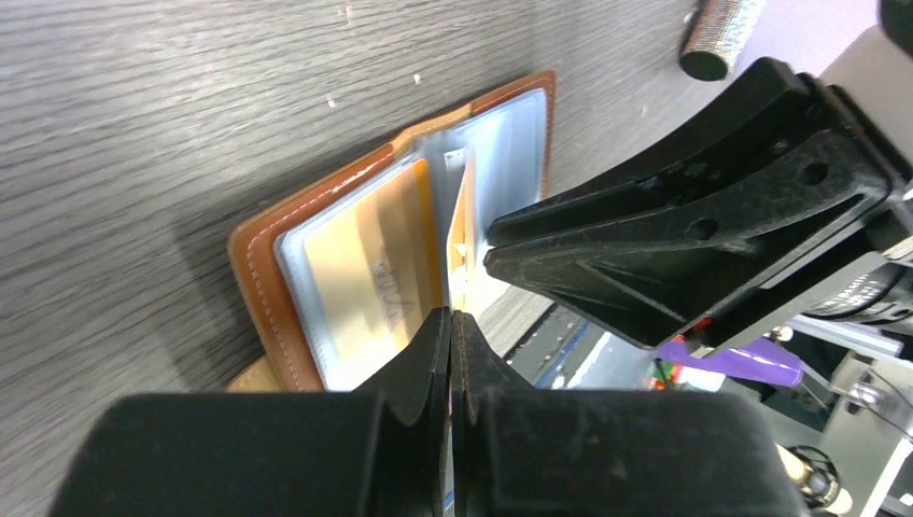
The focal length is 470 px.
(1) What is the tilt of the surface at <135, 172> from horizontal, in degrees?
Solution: ~0 degrees
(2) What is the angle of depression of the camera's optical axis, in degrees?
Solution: ~32 degrees
